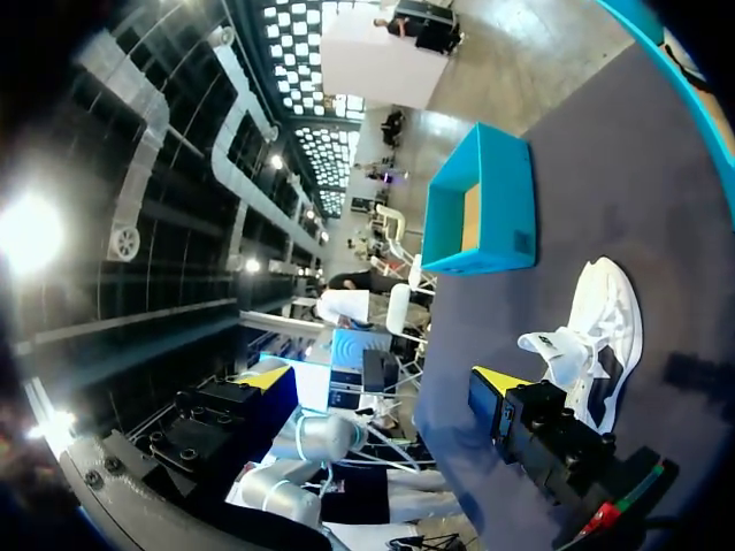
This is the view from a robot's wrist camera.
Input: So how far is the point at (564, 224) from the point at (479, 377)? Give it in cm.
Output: 39.4 centimetres
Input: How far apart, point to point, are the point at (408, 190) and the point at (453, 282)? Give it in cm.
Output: 471.3 centimetres
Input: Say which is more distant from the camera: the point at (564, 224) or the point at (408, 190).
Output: the point at (408, 190)
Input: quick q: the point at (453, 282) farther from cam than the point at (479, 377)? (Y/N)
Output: Y
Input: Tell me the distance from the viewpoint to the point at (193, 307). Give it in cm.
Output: 460.3 centimetres
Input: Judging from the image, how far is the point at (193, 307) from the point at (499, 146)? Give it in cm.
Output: 615.3 centimetres
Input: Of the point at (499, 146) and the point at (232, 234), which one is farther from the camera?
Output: the point at (232, 234)
